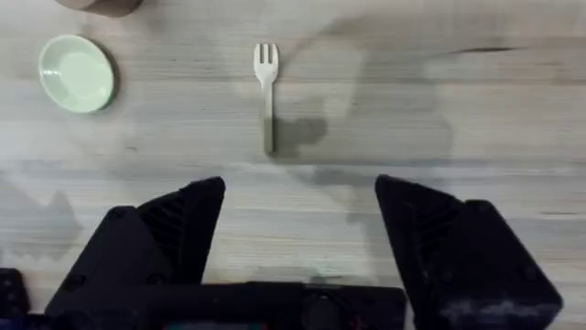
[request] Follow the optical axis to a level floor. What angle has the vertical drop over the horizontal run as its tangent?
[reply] About 73 deg
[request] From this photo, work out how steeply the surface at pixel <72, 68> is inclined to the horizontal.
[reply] About 1 deg
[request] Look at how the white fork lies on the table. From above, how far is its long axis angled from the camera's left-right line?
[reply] About 90 deg
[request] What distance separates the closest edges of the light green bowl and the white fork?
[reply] About 6 inches
